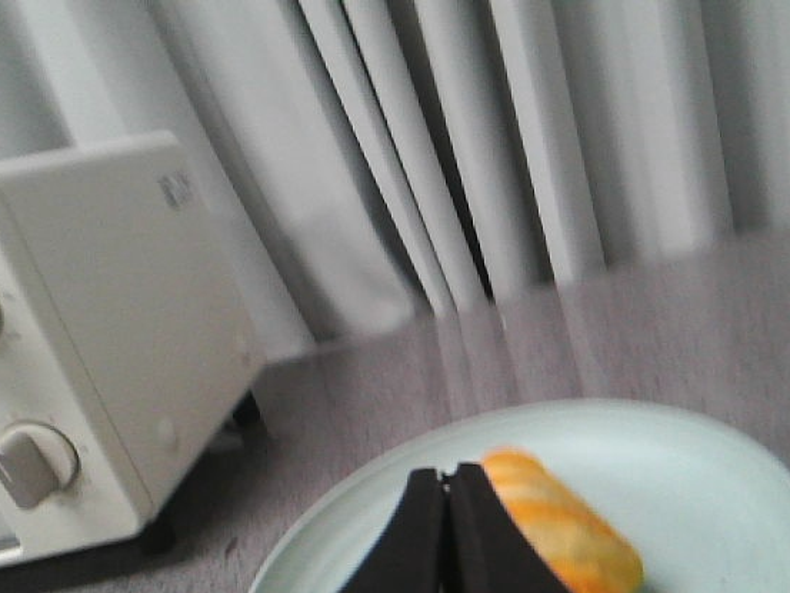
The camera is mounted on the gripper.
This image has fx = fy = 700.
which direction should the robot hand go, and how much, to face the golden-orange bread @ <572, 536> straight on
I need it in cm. 3.7 right, 6.8 down
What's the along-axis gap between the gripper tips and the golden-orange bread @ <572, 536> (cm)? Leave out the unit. 8.4
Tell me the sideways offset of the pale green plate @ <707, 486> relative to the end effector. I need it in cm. 10.2 right
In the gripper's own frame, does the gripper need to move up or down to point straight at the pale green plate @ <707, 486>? down
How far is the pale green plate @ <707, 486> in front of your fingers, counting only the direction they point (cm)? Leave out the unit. 14.0
